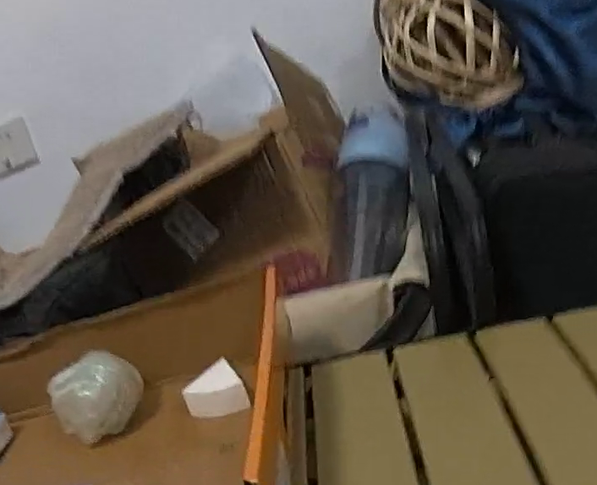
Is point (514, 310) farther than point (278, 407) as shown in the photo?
Yes

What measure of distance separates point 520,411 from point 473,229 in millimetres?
136

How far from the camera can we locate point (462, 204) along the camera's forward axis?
433mm

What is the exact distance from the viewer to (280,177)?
0.584 metres

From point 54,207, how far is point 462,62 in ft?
2.190

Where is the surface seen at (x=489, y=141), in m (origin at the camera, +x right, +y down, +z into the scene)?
(0.221, -0.127, 0.717)

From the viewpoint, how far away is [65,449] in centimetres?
40.1

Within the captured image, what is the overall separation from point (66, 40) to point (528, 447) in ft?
2.906

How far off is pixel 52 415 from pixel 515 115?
0.603 meters

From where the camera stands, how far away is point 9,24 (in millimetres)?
897

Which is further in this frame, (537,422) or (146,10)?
(146,10)

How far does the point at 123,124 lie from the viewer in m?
0.956

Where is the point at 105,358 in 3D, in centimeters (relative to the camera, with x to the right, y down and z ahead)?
(-13.0, 7.5, 40.7)

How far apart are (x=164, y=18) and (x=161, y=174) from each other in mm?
350

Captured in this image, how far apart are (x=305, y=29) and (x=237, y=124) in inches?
6.99

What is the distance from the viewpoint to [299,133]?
615 mm

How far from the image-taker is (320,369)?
419 mm

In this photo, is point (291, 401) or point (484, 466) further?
point (291, 401)

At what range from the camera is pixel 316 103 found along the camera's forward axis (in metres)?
0.705

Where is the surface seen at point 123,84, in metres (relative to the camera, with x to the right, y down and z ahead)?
(-0.263, -0.256, 0.935)

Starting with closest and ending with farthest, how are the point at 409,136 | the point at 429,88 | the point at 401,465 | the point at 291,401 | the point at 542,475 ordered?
the point at 542,475
the point at 401,465
the point at 291,401
the point at 409,136
the point at 429,88

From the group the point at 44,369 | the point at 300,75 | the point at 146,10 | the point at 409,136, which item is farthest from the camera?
the point at 146,10

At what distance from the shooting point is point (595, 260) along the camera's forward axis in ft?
1.935
